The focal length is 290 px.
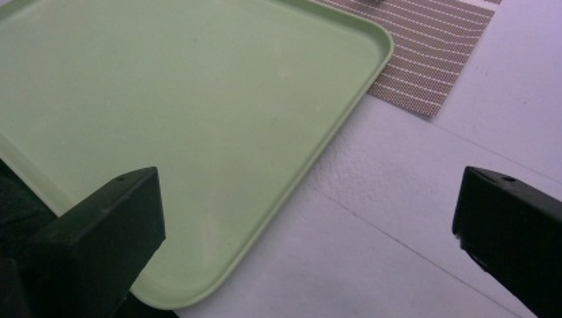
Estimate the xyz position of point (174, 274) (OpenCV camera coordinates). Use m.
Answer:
(-0.063, 0.068, 0.173)

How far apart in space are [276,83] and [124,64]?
0.14 m

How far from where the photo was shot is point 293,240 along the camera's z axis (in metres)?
0.18

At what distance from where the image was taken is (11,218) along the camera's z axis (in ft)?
0.64

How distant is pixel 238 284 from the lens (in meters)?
0.17

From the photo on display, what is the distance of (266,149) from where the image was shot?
0.693 feet

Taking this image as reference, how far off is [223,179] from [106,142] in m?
0.10

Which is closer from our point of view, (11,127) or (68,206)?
(68,206)

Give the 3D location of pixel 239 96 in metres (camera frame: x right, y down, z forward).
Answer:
(-0.033, -0.050, 0.238)

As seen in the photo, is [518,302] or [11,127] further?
[11,127]

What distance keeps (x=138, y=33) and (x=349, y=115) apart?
0.735 feet

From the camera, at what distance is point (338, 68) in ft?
0.80

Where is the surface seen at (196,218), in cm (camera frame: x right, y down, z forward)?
(-5.4, 3.8, 18.9)

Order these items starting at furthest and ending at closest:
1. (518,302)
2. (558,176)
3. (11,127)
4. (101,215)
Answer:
(11,127), (558,176), (518,302), (101,215)

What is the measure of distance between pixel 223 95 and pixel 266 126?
0.05m

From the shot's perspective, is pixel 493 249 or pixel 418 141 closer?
pixel 493 249

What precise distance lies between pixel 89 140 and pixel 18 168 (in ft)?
0.16

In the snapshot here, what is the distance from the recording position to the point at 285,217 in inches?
7.39

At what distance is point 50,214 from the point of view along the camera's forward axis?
20.0cm

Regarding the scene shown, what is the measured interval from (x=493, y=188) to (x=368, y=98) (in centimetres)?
16.6

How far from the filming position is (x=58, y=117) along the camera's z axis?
24.1cm

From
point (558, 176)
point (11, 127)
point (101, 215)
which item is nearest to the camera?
point (101, 215)

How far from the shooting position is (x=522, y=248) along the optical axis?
6.9cm
